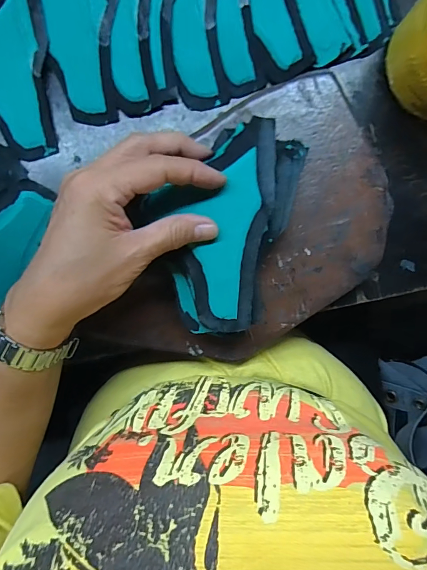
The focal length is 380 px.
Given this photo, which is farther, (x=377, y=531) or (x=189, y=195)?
(x=189, y=195)

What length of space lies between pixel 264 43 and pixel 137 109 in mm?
114

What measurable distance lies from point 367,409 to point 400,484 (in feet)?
0.504

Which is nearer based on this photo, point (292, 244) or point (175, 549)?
point (175, 549)

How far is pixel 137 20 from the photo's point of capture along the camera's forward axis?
30.1cm

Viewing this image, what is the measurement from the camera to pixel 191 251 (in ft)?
0.847

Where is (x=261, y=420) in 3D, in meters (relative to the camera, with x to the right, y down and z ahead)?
(0.032, 0.092, 0.250)

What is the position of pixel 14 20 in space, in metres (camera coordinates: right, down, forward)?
(-0.156, -0.206, 0.300)

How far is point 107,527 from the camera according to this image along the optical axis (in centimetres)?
17.6

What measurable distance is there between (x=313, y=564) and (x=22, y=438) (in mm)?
214

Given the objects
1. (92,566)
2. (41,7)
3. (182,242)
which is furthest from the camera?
(41,7)

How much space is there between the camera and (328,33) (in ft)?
1.020

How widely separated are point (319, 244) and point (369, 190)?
5.8 cm

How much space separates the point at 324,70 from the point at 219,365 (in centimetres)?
25.3

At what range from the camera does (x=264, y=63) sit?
0.313m

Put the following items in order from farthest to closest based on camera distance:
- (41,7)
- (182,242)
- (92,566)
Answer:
(41,7) → (182,242) → (92,566)

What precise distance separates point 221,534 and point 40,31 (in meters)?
0.371

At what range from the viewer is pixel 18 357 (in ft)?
0.749

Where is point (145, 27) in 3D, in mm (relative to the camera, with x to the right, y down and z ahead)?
(-53, -202, 302)

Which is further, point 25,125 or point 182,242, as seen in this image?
point 25,125

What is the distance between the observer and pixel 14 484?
10.82 inches

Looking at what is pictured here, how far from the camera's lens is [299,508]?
185 millimetres

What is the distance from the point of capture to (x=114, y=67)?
306 millimetres
